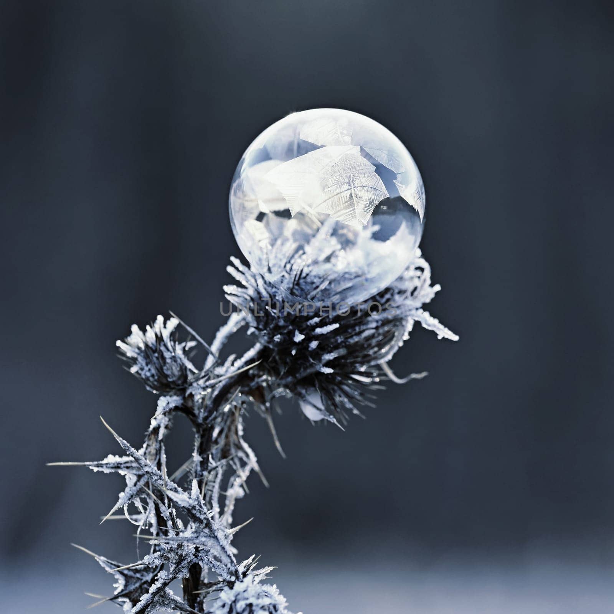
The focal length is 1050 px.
Going straight from the surface at <404, 172> to the dried thistle bud @ <158, 356> covers 2 in.
The camera is separated from the transparent sphere by 7 in.
From where the picture was taken, the dried thistle bud @ <158, 356> is about 8 in away.
Along the camera's viewing axis, the surface at <404, 172> is 7 in out.
Relative to the camera, the surface at <375, 163> sits at a depth of 7 in.
